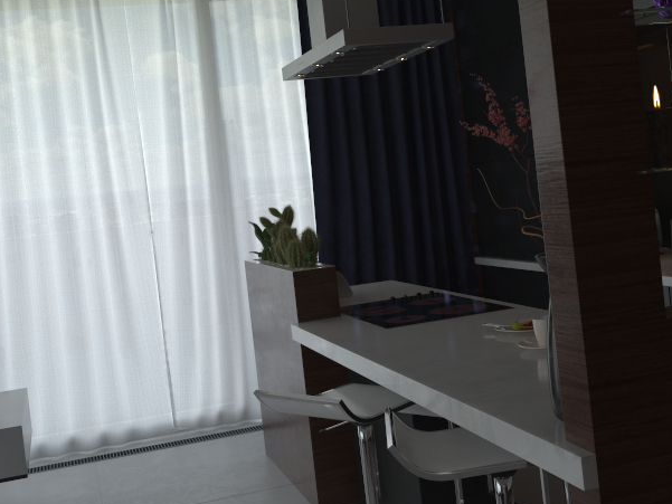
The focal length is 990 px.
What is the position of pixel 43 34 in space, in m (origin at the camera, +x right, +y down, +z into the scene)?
(-1.55, -1.16, 5.27)

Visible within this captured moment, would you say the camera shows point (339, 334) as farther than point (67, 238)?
No

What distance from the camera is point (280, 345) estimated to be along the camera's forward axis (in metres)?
4.32

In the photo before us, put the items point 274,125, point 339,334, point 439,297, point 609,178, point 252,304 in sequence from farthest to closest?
point 274,125
point 252,304
point 439,297
point 339,334
point 609,178

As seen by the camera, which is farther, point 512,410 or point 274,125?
point 274,125

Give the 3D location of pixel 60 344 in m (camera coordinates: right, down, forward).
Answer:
(-1.47, 0.49, 5.43)

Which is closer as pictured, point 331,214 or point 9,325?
point 9,325

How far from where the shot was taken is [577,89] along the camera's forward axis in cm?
173

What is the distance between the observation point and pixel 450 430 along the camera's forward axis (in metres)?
2.54

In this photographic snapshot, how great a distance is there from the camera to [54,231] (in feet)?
17.7

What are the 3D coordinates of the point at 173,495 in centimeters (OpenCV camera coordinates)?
(-71, 107, 448)

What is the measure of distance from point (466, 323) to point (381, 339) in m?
0.32

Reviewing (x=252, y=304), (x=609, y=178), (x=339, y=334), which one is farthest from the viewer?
(x=252, y=304)

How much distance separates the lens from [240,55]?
18.5ft

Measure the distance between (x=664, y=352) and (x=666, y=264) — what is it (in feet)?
9.17

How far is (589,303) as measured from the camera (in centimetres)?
175

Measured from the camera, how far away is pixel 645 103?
1.86 meters

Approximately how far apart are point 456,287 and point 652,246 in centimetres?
423

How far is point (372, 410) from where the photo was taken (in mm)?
2857

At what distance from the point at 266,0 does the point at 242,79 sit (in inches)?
18.7

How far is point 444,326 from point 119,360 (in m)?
2.64

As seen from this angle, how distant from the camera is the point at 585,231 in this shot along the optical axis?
1.75 meters

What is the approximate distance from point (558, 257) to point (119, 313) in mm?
4014
